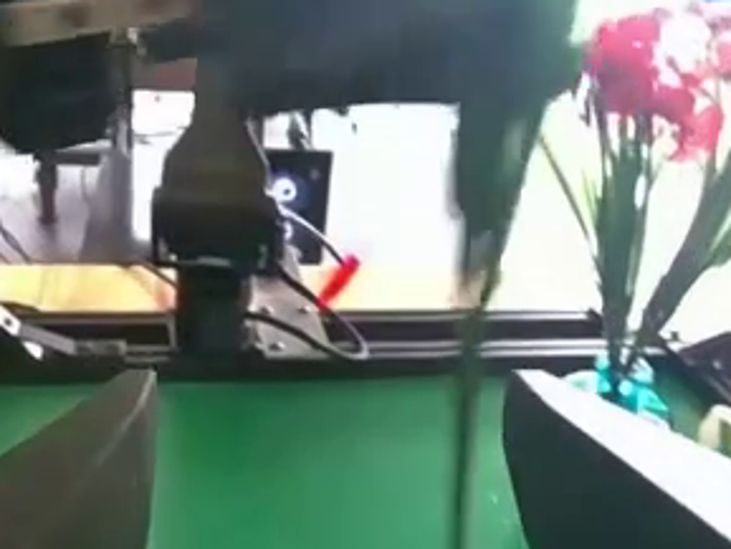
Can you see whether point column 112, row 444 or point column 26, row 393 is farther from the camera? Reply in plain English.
Point column 26, row 393 lies farther out.

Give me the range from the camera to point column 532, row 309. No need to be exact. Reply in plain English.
721 millimeters or so.

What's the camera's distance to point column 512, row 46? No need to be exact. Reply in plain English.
163 millimeters.

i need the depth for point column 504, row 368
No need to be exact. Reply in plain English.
Roughly 649 millimeters.

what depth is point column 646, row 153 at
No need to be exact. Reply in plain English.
Around 419 millimeters.

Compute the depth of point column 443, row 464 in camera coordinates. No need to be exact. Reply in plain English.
Point column 443, row 464 sits about 545 millimeters away.

